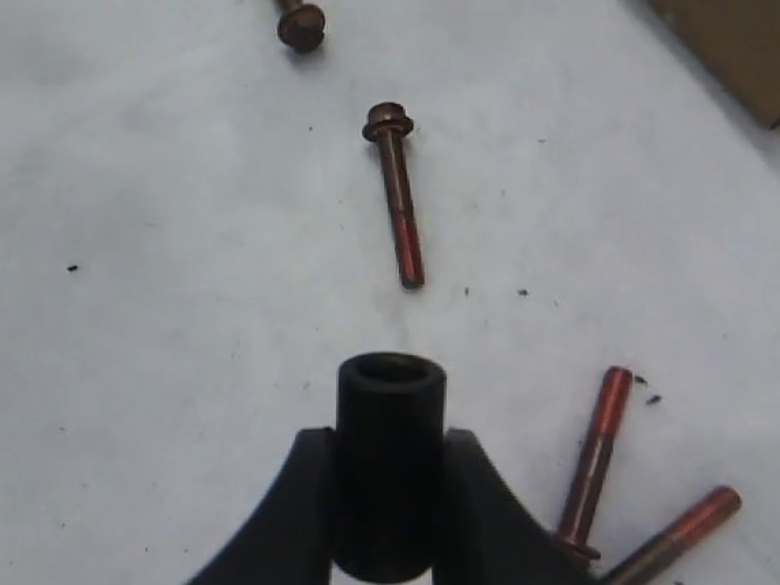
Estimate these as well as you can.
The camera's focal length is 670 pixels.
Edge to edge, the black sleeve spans 1.8 centimeters.
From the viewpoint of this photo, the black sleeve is 10.6 centimeters away.
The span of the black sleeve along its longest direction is 3.8 centimeters.
